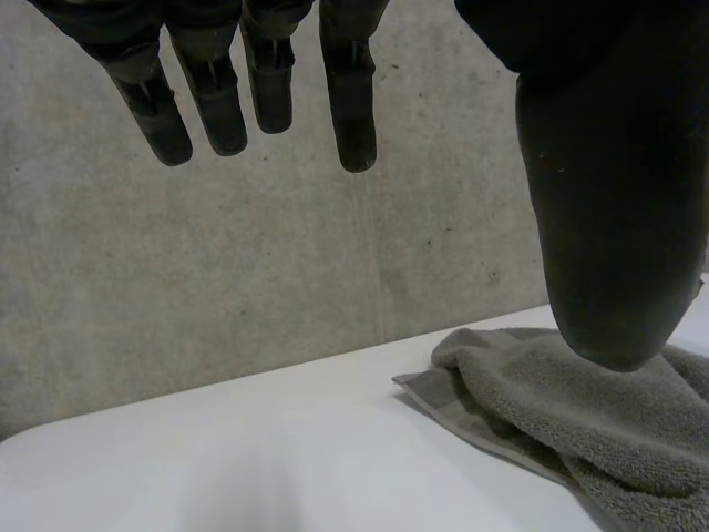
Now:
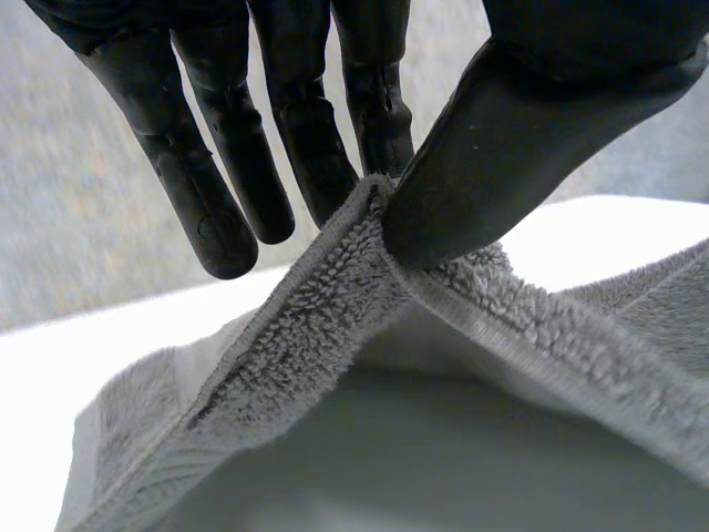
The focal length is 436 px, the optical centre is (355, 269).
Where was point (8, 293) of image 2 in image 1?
[105, 375]
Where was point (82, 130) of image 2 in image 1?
[172, 231]
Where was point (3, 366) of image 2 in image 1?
[97, 451]
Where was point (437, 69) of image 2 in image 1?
[505, 151]
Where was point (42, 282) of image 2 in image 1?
[133, 365]
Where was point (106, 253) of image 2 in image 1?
[188, 339]
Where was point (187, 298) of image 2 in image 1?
[258, 383]
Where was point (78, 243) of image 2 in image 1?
[164, 330]
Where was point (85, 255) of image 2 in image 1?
[170, 341]
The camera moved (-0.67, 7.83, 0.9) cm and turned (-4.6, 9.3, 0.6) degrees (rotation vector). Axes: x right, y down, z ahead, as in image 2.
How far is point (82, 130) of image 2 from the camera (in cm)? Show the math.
Match in image 1: (172, 231)
Lens distortion: small
Corrected for the turn = (172, 231) rotated by (4.6, -9.3, -0.6) degrees = (79, 193)
Shift in y = 193 − 130 = 63 px
Pixels from centre = 193 − 269 = -76 px
Depth = (focal length × move down − pixels from centre × move ahead) / shift = (436 × 7.83 − (-76) × 0.9) / 63 = (3413.88 − (-68.4)) / 63 = 3482.28 / 63 = 55.3 cm
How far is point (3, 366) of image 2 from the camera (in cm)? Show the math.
Match in image 1: (97, 451)
Lens distortion: small
Corrected for the turn = (97, 451) rotated by (4.6, -9.3, -0.6) degrees = (3, 433)
Shift in y = 433 − 366 = 67 px
Pixels from centre = 433 − 269 = 164 px
Depth = (focal length × move down − pixels from centre × move ahead) / shift = (436 × 7.83 − 164 × 0.9) / 67 = (3413.88 − 147.6) / 67 = 3266.28 / 67 = 48.8 cm
